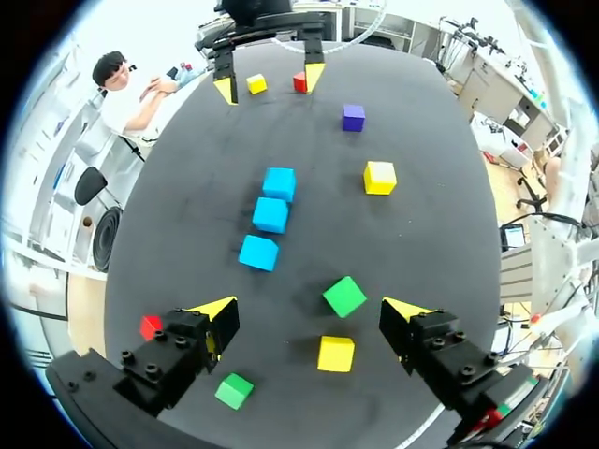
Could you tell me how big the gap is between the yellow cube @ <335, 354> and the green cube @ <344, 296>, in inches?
Around 1 in
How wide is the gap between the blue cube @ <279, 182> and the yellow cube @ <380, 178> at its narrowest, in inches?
Around 3 in
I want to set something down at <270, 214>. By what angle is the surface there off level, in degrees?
Around 1°
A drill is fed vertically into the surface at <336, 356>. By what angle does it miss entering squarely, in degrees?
Around 1°
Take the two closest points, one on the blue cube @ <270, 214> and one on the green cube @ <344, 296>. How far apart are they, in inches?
Around 3 in
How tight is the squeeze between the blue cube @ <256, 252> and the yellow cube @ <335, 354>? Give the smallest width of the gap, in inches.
Around 3 in
